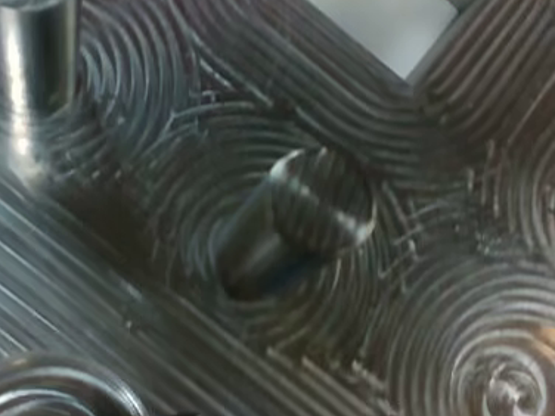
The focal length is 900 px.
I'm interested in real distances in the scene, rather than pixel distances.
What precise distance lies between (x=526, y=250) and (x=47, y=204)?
3.74 inches

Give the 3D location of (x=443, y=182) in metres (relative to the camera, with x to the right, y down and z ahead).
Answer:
(0.033, -0.005, 0.183)

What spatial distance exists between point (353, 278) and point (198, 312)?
0.102 feet

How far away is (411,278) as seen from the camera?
17.7cm

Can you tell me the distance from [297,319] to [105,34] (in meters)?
0.07

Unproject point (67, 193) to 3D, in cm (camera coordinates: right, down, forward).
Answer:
(-3.8, -0.3, 16.3)

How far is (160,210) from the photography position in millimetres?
167

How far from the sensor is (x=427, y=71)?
0.623ft

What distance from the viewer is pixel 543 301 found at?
7.21 inches

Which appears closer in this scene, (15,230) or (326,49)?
(15,230)

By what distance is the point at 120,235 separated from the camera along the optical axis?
16.4cm

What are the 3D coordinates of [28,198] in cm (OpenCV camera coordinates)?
(-4.5, -0.2, 16.1)

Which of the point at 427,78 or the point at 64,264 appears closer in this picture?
the point at 64,264

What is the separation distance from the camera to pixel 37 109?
164mm

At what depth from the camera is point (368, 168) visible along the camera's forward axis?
0.18 m

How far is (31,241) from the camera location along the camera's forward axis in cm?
16.0

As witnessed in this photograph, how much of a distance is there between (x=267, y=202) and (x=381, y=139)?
5.6 centimetres

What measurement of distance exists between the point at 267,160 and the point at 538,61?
0.214 feet

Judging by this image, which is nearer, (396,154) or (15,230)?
(15,230)

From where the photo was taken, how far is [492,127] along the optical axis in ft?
0.62
